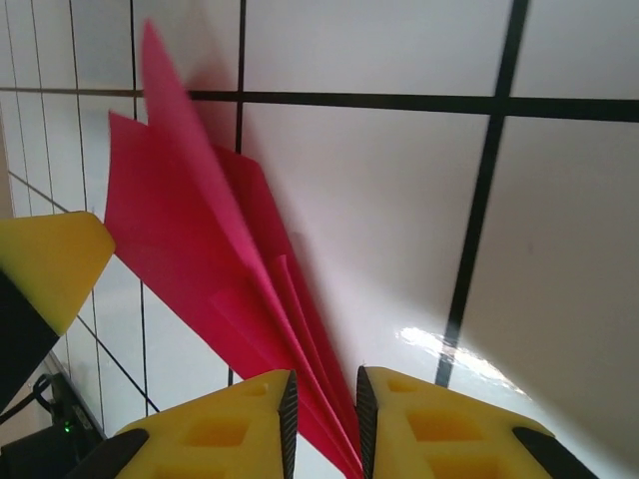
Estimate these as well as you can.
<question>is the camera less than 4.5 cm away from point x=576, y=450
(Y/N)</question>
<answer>N</answer>
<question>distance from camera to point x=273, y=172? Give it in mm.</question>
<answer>Approximately 146 mm.</answer>
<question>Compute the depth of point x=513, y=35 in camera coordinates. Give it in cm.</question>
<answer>It's 8.5 cm away.</answer>
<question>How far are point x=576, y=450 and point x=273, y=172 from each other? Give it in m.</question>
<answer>About 0.120 m apart.</answer>
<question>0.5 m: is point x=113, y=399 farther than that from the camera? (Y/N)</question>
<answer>N</answer>
